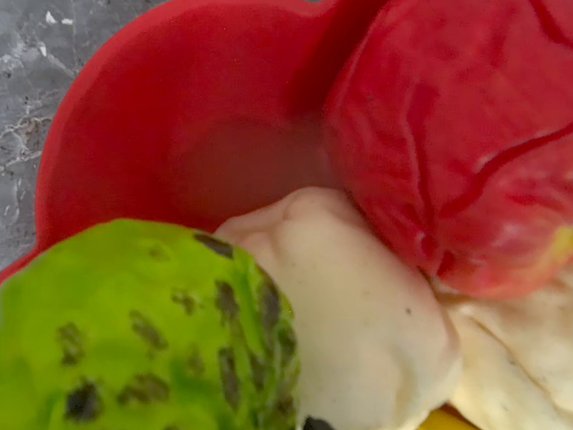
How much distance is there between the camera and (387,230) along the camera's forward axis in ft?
0.39

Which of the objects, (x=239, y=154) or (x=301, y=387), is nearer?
(x=301, y=387)

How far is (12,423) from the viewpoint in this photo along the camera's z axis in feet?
0.18

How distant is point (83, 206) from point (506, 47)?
0.09m

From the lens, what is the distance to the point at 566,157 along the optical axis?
0.326 feet

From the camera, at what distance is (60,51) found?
0.425 feet

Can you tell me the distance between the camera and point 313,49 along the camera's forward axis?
0.12 meters

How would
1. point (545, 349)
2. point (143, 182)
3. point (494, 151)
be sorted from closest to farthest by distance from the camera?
point (494, 151) < point (143, 182) < point (545, 349)

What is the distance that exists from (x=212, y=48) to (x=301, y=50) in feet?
0.08

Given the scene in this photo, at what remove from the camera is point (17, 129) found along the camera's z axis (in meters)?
0.13

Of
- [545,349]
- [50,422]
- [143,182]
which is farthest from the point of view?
[545,349]

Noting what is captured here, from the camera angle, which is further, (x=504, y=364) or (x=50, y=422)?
(x=504, y=364)

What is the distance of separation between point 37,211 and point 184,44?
0.05 metres

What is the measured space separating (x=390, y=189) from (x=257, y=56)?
0.05m

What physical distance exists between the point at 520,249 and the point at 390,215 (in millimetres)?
24

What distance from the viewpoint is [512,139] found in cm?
9.9

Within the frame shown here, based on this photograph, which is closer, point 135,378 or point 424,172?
point 135,378

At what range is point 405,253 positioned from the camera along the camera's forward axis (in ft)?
0.39

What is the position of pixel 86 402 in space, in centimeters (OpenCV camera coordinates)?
(-2.8, 2.5, 5.8)

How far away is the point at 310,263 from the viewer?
115 millimetres

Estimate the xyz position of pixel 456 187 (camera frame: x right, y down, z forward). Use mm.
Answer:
(31, -5, 103)

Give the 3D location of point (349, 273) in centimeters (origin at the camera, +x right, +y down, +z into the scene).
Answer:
(1.3, 1.3, 11.7)
